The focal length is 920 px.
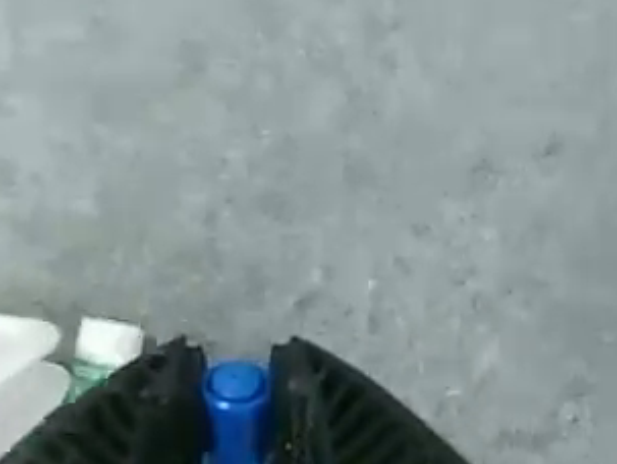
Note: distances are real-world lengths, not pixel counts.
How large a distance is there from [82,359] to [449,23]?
0.157 m

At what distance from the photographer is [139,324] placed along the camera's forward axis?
0.959 ft

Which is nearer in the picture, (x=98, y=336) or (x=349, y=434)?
(x=349, y=434)

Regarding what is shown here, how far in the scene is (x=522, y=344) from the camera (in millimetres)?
287

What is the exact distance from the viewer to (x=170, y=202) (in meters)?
0.295

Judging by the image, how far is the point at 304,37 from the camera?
0.298m

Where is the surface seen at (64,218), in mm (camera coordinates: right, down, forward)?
(-79, -4, 296)

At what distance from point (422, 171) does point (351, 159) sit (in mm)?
23

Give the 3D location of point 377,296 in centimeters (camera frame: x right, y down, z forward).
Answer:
(2.2, 2.0, 29.0)

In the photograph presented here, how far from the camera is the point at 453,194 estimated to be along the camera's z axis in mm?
292

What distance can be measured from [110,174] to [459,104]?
0.113 m

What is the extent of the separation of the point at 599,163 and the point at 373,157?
0.070m

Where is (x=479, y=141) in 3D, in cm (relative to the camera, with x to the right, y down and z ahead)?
(5.4, -2.9, 29.3)

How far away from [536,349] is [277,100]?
0.369ft

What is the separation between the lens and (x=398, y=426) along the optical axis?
115 mm

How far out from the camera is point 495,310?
11.36 inches

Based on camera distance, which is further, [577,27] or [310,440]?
[577,27]

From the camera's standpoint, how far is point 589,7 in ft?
0.971

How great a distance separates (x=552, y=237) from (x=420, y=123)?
0.055m

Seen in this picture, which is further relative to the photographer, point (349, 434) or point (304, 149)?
point (304, 149)

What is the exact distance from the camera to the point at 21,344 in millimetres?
271
